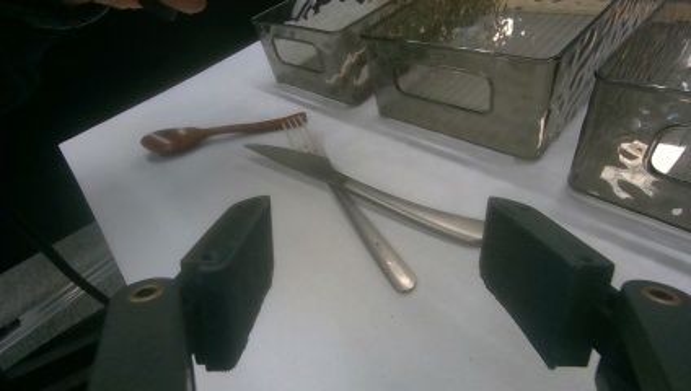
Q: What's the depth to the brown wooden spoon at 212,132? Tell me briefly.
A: Around 375 mm.
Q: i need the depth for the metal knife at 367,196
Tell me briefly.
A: Estimated at 255 mm.
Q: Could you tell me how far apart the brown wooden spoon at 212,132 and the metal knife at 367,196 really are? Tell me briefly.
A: About 208 mm.
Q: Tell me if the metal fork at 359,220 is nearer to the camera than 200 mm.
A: no
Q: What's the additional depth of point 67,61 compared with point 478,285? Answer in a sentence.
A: Point 67,61 is 742 mm farther back.
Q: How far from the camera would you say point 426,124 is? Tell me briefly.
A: Looks like 297 mm.
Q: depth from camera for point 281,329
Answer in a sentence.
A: It's 203 mm away.
